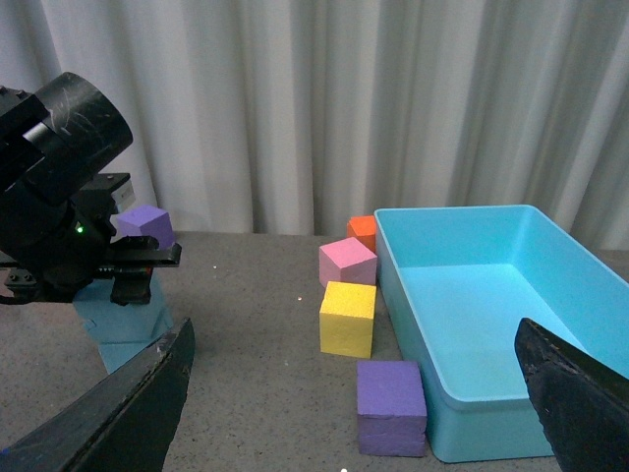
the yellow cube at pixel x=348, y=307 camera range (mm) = 441
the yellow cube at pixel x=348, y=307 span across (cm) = 6.0
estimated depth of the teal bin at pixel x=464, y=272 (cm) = 60.1
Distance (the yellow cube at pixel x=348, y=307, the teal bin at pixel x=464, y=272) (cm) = 25.2
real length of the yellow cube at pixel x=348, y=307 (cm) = 8.4
